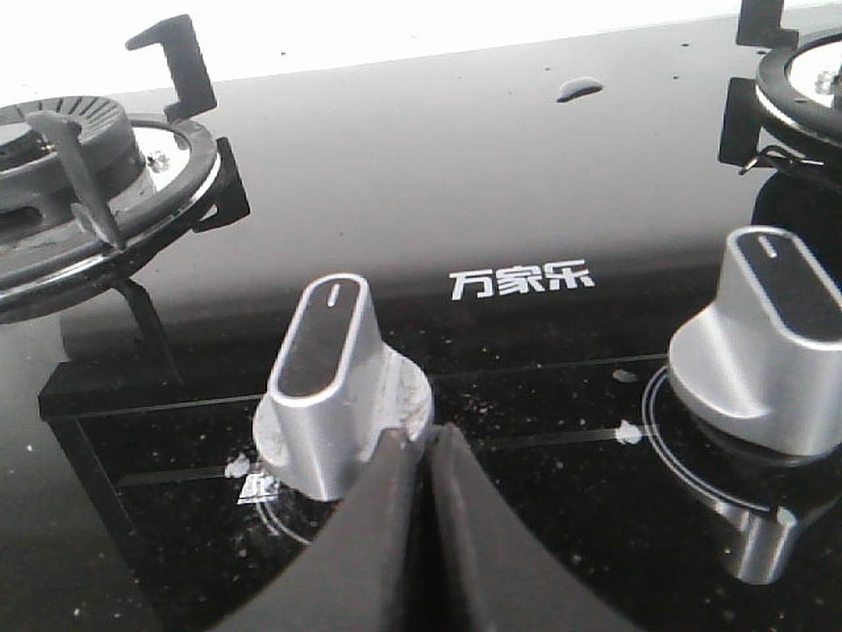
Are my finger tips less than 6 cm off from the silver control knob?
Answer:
Yes.
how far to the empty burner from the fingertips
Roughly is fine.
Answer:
The fingertips are 20 cm from the empty burner.
